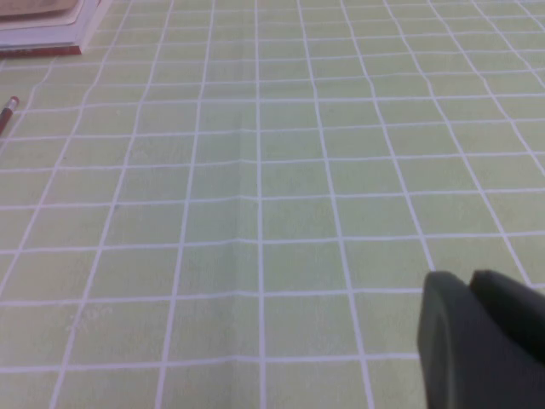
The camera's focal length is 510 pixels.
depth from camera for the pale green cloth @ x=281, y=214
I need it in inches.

12.3 in

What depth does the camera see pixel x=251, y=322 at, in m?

0.256 m

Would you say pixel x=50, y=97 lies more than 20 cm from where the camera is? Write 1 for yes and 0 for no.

1

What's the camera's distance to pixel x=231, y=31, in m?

0.506 m

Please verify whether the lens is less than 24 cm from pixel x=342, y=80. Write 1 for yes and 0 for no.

0

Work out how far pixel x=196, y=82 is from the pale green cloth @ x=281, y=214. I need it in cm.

17.9 cm

